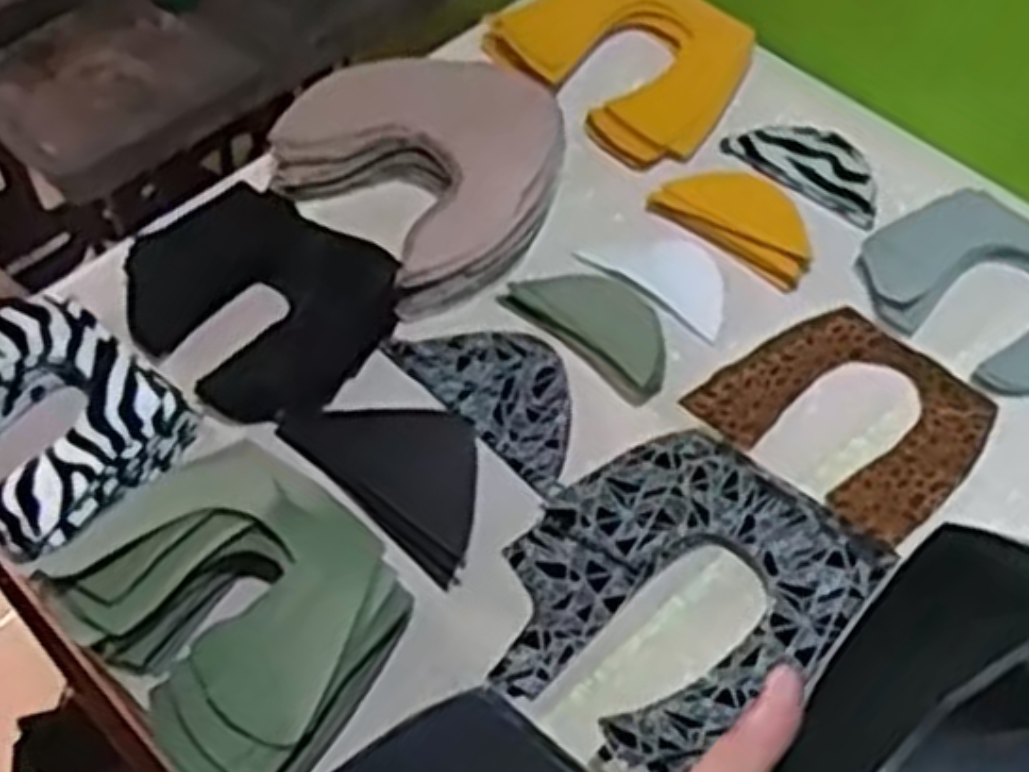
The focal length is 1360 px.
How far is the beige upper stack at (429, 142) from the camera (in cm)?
87.1
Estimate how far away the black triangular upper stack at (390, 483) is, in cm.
76.9
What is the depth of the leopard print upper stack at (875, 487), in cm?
76.9
